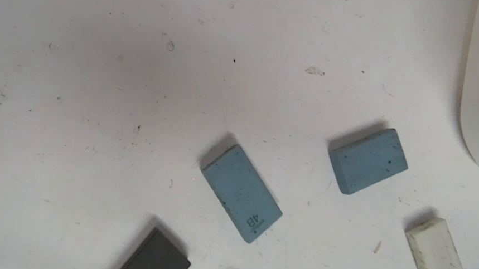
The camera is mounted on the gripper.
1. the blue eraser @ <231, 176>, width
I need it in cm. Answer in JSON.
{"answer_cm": 2.5}
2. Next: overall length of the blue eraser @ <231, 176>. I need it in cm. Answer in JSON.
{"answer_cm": 4.5}
